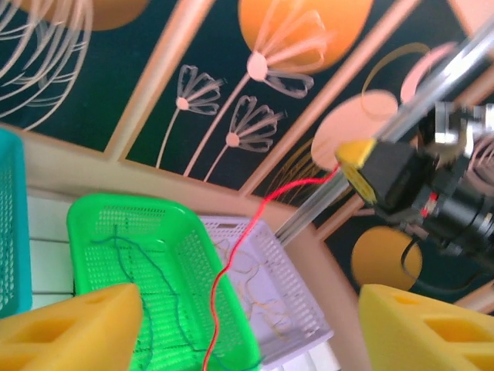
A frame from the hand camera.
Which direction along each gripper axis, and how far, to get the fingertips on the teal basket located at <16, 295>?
272 millimeters left; 200 millimeters down; 191 millimeters forward
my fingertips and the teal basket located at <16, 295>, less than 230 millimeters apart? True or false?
false
